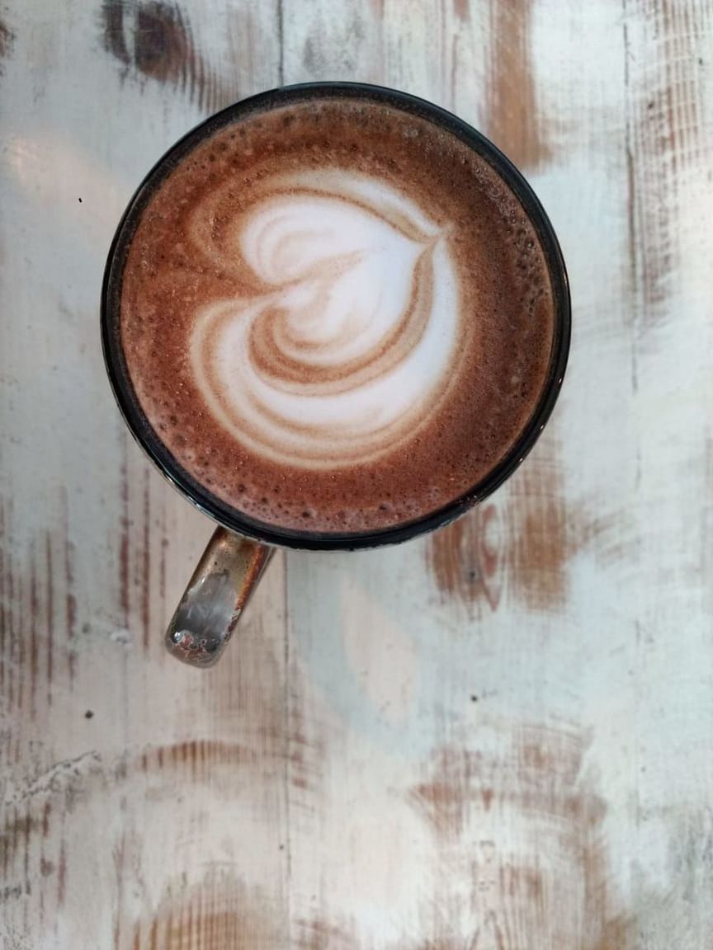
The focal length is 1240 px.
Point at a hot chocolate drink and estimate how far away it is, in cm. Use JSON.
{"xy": [337, 317], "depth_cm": 24.4}
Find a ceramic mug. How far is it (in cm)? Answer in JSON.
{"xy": [249, 534], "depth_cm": 23.4}
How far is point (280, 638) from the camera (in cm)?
28.5
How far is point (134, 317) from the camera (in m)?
0.238
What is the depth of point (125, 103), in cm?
27.8
